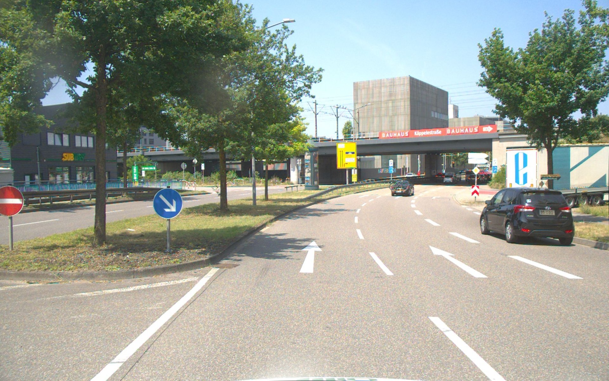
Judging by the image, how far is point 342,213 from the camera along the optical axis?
1025 inches

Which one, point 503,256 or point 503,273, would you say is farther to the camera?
point 503,256

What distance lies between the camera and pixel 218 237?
13.5 metres

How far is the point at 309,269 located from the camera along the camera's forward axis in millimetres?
9597

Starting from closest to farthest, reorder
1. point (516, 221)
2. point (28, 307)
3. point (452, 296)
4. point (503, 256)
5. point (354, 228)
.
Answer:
point (28, 307), point (452, 296), point (503, 256), point (516, 221), point (354, 228)

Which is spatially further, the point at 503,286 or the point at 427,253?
the point at 427,253

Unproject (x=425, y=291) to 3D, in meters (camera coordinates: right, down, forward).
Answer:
(1.77, 1.52, 7.82)

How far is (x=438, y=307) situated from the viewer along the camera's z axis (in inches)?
266

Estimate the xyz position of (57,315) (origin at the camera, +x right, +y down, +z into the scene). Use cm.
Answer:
(-296, 143, 601)

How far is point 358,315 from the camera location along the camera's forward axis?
20.6 feet

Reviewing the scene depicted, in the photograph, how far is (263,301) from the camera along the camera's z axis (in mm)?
7026

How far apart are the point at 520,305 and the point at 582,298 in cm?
118

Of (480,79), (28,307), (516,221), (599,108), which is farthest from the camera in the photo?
(480,79)

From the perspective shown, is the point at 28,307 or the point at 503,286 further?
the point at 503,286

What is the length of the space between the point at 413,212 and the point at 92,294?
2211cm

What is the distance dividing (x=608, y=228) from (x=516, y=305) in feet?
39.6

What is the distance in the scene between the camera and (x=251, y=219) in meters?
18.7

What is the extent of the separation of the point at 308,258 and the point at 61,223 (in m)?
12.6

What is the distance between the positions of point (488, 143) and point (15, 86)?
228ft

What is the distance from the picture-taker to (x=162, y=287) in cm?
781

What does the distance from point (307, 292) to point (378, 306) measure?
1315mm

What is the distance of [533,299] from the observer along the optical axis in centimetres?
733

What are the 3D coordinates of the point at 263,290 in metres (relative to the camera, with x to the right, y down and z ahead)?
(-0.69, 1.48, 7.72)
